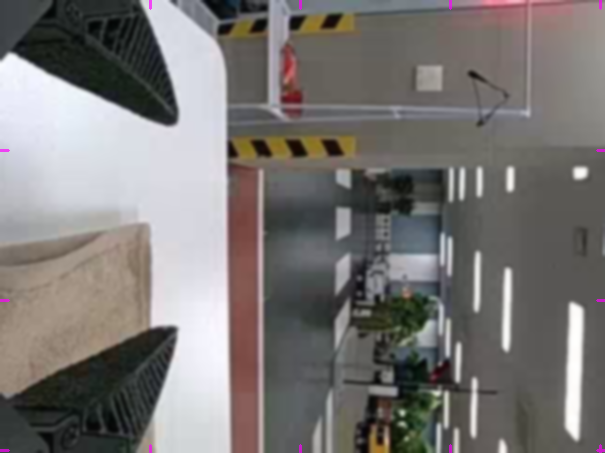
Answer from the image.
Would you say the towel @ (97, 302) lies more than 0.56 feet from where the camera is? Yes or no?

Yes.

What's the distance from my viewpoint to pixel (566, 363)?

About 12.6 feet.

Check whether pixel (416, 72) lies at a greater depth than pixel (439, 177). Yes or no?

No.

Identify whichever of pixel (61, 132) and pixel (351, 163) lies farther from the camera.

Pixel (351, 163).

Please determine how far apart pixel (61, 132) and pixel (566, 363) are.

About 15.6 feet.

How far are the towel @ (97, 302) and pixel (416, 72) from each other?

About 6.5 feet.

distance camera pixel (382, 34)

About 6.6 feet.

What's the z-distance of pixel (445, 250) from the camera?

About 27.9 feet.

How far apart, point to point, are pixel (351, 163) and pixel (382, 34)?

About 2.5 feet.

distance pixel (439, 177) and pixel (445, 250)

About 5.1 feet.

